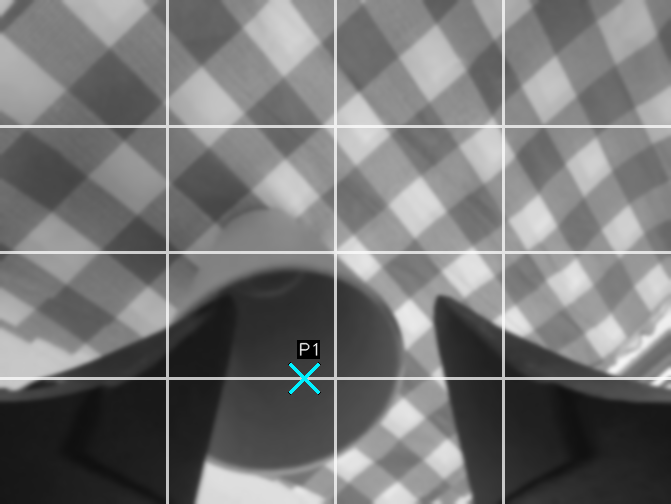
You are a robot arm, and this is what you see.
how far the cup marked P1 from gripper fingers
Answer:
~2.2 inches
